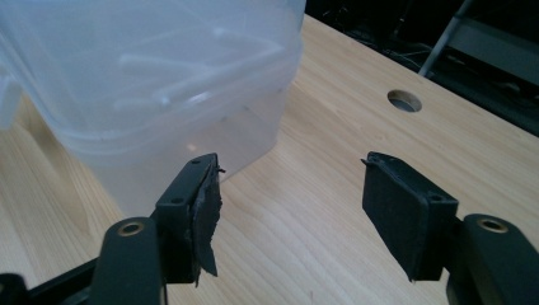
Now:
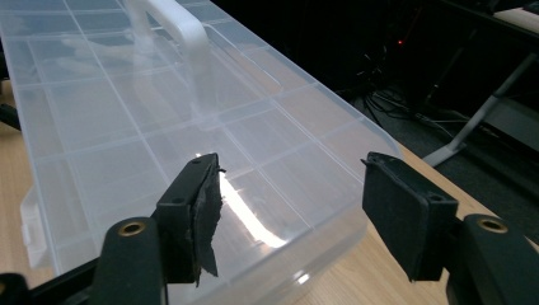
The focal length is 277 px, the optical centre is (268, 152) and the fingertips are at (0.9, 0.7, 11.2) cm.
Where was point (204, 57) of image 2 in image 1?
out of view
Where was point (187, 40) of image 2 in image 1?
out of view
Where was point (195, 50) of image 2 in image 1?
out of view
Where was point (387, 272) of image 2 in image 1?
[343, 135]
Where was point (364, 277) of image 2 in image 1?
[320, 138]
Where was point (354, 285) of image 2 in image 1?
[311, 143]
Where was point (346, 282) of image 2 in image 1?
[304, 142]
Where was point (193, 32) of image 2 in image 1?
out of view
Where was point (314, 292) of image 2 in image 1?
[275, 151]
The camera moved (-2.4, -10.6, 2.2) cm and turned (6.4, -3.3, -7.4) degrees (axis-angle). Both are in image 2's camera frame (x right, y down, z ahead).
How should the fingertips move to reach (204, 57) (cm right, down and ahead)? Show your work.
Match in image 1: out of view, so can't triangulate
Depth by eye ≈ 14.4 cm
Right of the camera = (x − centre x) × depth ÷ focal length = (204 − 268) × 14.4 ÷ 277 = -3.3 cm
Down from the camera = (y − centre y) × depth ÷ focal length = (57 − 152) × 14.4 ÷ 277 = -4.9 cm
From the fingertips = (right, down, depth) − fingertips = (-3.3, -4.9, 14.4) − (0.9, 0.7, 11.2) = (-4.2, -5.6, 3.2) cm
Between the fingers? no
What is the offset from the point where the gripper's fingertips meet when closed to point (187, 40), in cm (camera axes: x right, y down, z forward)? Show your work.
Match in image 1: out of view, so can't triangulate
Depth by eye ≈ 13.6 cm
Right of the camera = (x − centre x) × depth ÷ focal length = (187 − 268) × 13.6 ÷ 277 = -4.0 cm
Down from the camera = (y − centre y) × depth ÷ focal length = (40 − 152) × 13.6 ÷ 277 = -5.5 cm
From the fingertips = (right, down, depth) − fingertips = (-4.0, -5.5, 13.6) − (0.9, 0.7, 11.2) = (-4.9, -6.2, 2.4) cm
Between the fingers? no
